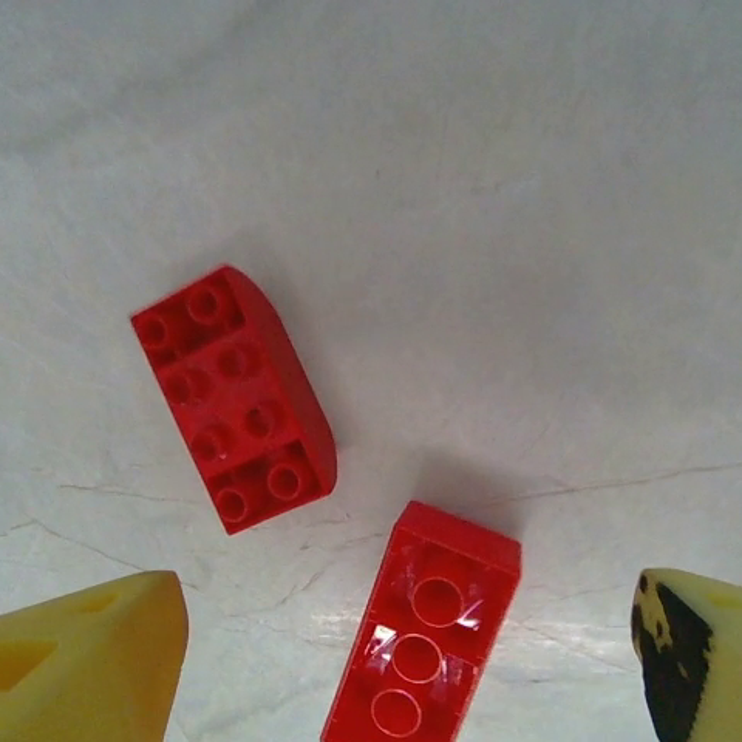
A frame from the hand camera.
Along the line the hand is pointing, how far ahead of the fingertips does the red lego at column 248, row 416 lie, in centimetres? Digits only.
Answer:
6.5
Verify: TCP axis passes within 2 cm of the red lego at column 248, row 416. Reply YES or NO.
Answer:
NO
